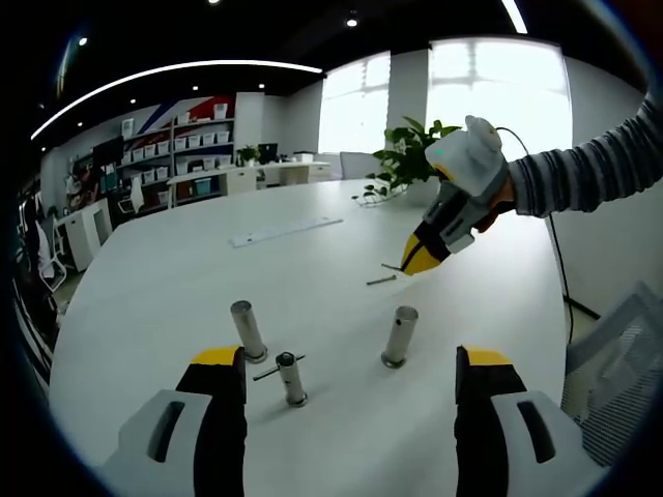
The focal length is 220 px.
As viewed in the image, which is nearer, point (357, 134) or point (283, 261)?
point (283, 261)

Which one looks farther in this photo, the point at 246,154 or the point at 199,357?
the point at 246,154

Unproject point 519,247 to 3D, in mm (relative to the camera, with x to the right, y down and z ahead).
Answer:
(525, -16, 506)

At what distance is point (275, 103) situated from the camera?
458.2 centimetres

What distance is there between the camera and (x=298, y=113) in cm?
459.3

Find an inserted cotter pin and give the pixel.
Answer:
(267, 373)

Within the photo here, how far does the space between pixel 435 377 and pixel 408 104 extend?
123.26 inches

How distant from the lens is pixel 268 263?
0.360 m

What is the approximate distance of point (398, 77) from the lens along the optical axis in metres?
2.297

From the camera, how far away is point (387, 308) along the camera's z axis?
273mm

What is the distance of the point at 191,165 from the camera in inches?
147.83

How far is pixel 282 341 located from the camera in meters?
0.213

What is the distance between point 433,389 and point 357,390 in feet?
0.232

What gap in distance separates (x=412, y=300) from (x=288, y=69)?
5.718 m

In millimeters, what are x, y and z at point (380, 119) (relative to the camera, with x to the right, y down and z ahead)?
(574, -2135, 3007)

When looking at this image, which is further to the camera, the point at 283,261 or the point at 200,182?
the point at 200,182

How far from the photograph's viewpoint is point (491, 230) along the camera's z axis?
0.633 meters

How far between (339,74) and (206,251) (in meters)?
4.738
